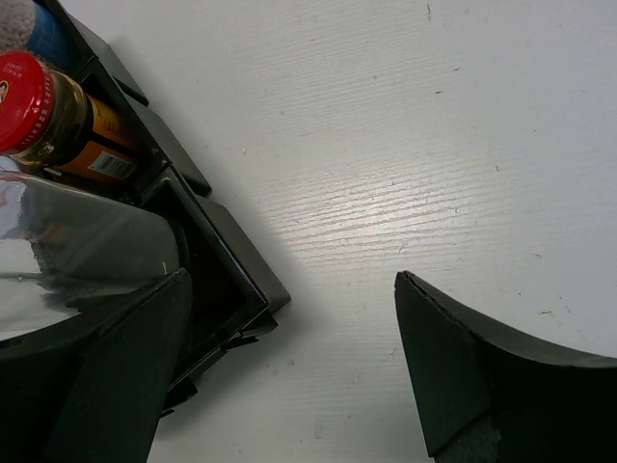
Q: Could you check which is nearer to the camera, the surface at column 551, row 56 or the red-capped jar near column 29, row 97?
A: the red-capped jar near column 29, row 97
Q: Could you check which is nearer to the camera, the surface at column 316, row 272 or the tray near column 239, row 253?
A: the tray near column 239, row 253
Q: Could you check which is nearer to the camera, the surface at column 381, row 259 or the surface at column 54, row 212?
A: the surface at column 54, row 212
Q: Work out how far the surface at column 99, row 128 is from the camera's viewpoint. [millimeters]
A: around 262 mm
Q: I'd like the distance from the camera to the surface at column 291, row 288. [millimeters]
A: around 299 mm
